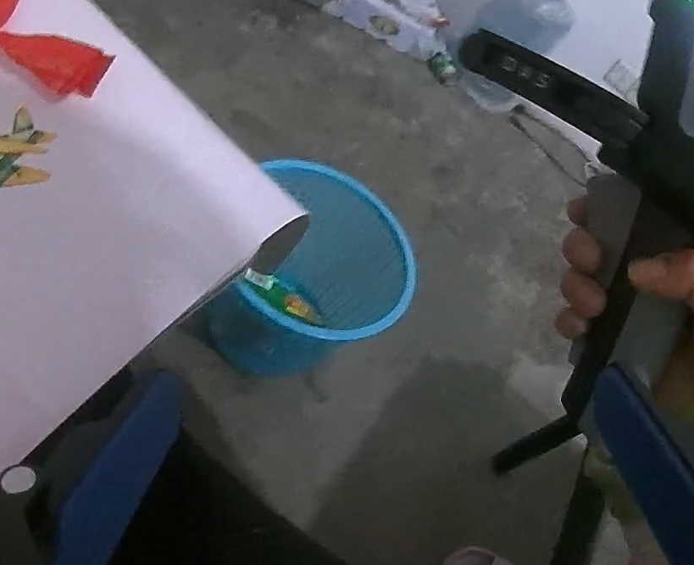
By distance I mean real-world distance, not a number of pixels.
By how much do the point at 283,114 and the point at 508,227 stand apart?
0.570 m

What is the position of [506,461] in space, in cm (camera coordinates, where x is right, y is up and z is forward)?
(25.1, -29.4, 78.4)

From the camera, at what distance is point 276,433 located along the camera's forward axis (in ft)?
2.258

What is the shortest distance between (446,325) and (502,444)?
0.236 metres

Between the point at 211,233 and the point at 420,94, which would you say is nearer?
the point at 211,233

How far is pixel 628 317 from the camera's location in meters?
0.192

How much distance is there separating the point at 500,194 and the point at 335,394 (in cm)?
72.5

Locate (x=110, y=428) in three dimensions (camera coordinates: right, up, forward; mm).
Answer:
(-45, -28, 89)

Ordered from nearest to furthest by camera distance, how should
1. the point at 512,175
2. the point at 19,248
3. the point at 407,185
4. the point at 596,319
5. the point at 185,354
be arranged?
the point at 19,248
the point at 596,319
the point at 185,354
the point at 407,185
the point at 512,175

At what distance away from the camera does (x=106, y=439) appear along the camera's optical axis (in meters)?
0.086

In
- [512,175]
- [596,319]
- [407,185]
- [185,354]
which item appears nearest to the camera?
[596,319]

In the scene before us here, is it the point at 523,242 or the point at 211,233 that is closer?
the point at 211,233

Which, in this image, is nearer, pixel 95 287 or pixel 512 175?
pixel 95 287

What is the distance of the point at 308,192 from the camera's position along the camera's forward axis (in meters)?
0.690

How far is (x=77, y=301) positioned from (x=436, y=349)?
76.1 centimetres

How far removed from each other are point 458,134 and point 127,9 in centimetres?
89.6

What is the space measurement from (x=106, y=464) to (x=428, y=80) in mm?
1472

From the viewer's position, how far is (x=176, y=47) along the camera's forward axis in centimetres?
101.4

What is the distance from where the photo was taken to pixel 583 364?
21.2 centimetres

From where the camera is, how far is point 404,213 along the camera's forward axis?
1037 mm

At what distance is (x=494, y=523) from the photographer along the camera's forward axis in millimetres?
739

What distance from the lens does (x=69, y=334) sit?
0.167 meters

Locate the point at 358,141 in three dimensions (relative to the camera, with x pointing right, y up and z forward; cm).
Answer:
(2.2, 30.4, 110.0)
